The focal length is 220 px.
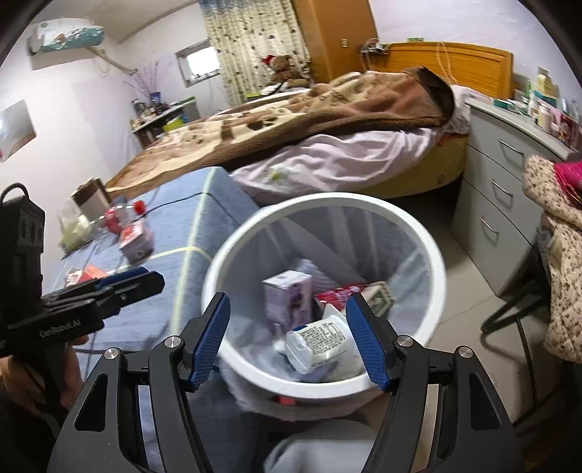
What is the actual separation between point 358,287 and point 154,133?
279.3 cm

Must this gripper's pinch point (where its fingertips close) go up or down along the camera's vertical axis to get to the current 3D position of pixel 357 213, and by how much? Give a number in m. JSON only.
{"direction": "up", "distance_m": 0.073}

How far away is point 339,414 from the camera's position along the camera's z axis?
17.5 cm

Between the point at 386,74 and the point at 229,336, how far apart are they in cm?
101.0

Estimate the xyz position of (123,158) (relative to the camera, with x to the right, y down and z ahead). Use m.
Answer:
(-1.694, -0.871, 1.779)

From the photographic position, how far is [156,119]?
194.1 centimetres

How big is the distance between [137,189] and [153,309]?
700 millimetres

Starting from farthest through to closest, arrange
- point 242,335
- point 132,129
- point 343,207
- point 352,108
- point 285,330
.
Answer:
point 132,129 → point 352,108 → point 343,207 → point 285,330 → point 242,335

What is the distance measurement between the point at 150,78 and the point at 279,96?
6.449 ft

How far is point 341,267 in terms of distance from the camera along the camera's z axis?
0.34 metres

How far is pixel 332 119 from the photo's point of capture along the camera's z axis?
600 millimetres

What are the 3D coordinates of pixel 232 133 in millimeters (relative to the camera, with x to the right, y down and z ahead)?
(-226, -467, 875)

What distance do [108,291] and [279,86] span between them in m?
2.49

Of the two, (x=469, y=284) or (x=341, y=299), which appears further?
(x=469, y=284)

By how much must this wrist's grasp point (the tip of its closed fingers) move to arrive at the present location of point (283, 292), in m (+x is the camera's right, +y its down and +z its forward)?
(-0.003, 0.021, 0.121)

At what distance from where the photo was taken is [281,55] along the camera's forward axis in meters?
1.87

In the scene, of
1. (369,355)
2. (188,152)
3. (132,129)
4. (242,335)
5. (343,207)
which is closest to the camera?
(369,355)

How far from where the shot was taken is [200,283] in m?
0.26

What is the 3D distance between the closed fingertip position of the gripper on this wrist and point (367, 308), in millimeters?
50

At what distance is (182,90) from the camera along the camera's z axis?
208.3cm

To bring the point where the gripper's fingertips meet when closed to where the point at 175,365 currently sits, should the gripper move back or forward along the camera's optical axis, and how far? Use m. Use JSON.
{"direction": "back", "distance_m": 0.066}

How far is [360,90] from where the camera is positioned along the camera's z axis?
74.8cm

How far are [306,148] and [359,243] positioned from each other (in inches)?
15.15

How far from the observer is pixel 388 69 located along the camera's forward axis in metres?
1.21

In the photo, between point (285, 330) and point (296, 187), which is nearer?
point (285, 330)

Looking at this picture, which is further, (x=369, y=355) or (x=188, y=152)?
(x=188, y=152)

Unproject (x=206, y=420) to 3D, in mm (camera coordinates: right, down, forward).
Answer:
(-75, 171, 153)
